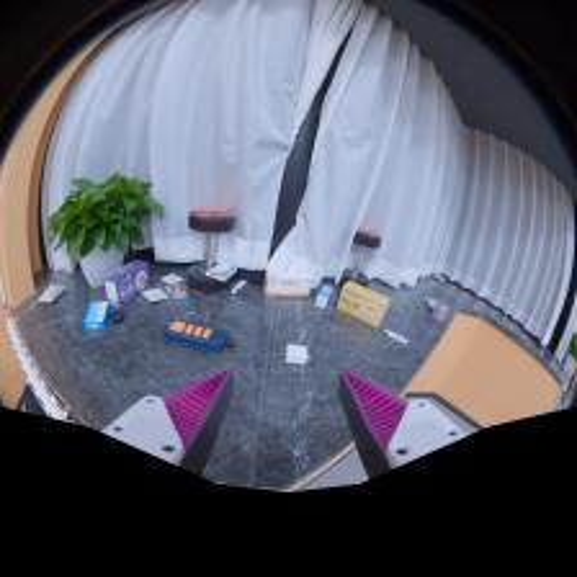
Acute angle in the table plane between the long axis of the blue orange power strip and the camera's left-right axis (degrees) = 1
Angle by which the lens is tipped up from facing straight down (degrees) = 64
